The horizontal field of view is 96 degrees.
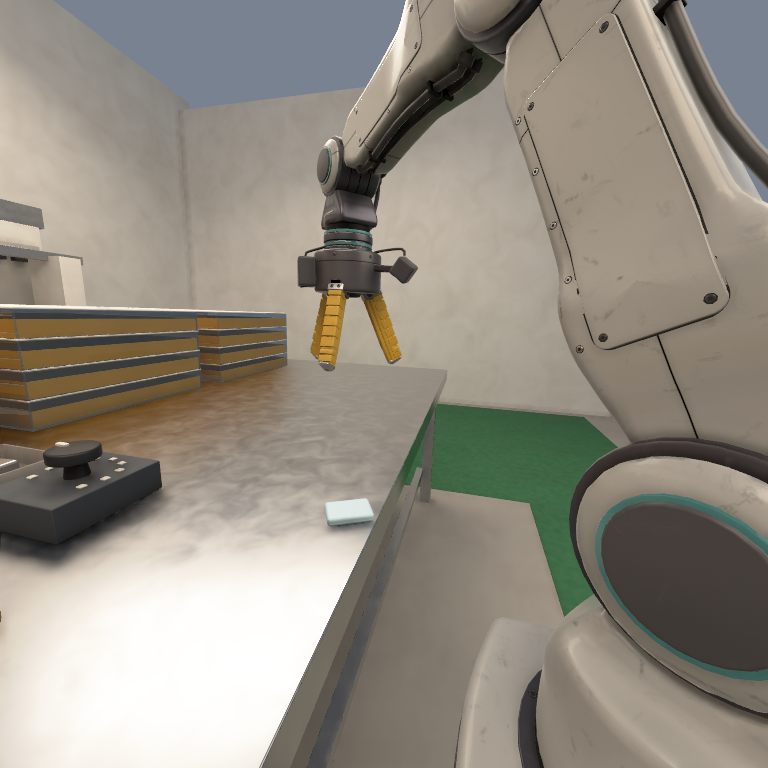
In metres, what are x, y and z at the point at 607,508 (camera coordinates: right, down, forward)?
(0.104, 0.058, 0.160)

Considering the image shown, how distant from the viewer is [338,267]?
0.418m

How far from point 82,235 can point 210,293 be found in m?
1.606

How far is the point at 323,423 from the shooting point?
970 mm

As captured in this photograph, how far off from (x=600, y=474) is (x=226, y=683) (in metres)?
0.335

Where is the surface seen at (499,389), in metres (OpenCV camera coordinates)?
(1.478, 0.070, 4.428)

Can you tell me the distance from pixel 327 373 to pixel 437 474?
1.220 m

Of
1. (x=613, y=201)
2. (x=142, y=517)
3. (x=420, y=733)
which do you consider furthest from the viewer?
(x=420, y=733)

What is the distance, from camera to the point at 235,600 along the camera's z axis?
14.57 inches

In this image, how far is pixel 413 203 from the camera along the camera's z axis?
14.007 ft

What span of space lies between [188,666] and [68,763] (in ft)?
0.263

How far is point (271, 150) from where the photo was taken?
4.575 metres

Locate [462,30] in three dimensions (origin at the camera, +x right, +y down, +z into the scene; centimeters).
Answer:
(5.2, -23.5, 23.0)

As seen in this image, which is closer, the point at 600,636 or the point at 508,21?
the point at 600,636

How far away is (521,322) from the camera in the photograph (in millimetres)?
4220

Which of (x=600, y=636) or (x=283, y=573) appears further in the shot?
(x=283, y=573)

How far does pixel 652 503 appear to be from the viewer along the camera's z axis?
0.142 m

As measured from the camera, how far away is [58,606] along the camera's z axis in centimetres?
35.6

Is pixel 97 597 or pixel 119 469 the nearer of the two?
pixel 97 597

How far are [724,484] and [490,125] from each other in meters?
4.934

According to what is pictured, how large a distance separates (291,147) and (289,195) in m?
0.574

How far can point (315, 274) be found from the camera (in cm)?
43.6

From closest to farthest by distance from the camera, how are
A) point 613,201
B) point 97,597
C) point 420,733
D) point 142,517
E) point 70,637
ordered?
point 613,201 < point 70,637 < point 97,597 < point 142,517 < point 420,733
